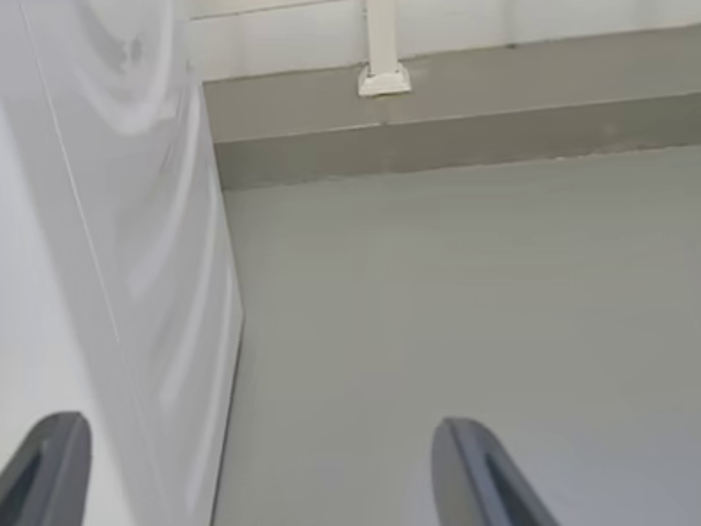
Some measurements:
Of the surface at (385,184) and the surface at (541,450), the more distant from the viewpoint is the surface at (385,184).
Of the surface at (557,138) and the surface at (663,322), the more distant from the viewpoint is the surface at (557,138).
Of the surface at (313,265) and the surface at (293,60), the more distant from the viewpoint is the surface at (293,60).
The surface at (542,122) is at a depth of one thousand one hundred forty-eight millimetres.
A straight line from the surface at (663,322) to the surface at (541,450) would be two hundred twenty millimetres long.
